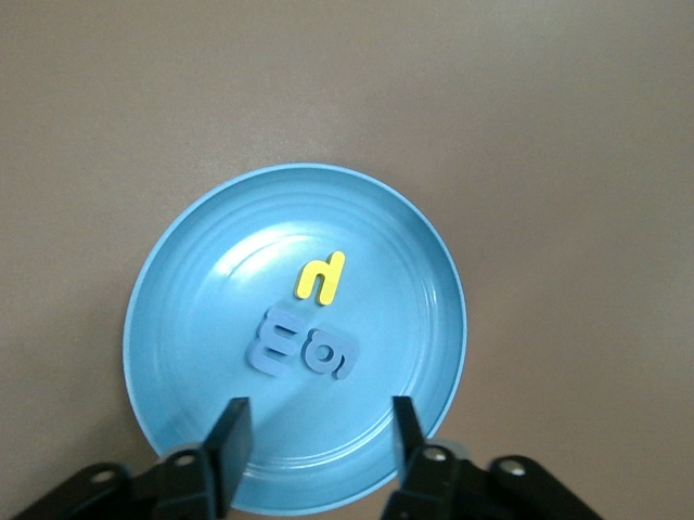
Which direction, left or right, would you tug the blue plate at x=172, y=314 to get it farther from the middle of the image?
Left.
Suppose a sheet of paper hides the photo's right half. Would most of the blue plate at x=172, y=314 be hidden?
No.
